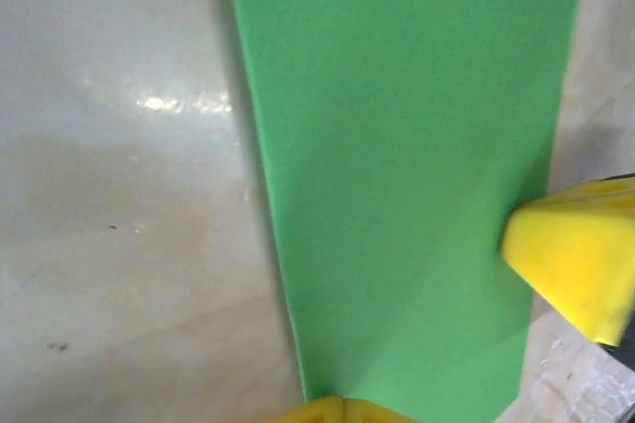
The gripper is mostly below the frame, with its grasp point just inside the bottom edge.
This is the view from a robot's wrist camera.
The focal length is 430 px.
To center on the green sheet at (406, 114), the arm must translate right.
For the fingertips to be even with the green sheet, the arm must advance 1.8 cm.
